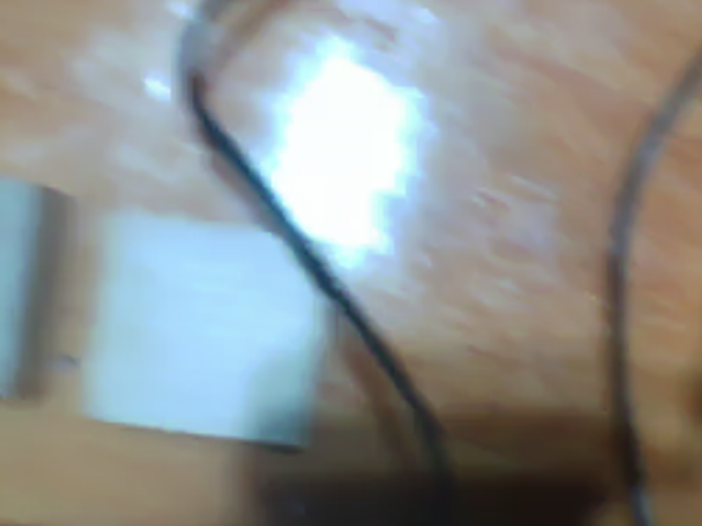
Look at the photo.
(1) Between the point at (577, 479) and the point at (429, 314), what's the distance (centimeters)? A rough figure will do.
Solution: 6 centimeters.
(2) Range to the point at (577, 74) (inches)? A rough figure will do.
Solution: 13 inches.
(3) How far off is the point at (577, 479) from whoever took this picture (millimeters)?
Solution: 342 millimeters.
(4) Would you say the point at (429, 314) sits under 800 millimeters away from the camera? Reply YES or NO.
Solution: YES.
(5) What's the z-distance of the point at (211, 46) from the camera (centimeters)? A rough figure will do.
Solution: 32 centimeters.
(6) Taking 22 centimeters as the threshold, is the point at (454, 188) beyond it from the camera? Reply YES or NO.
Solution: YES.
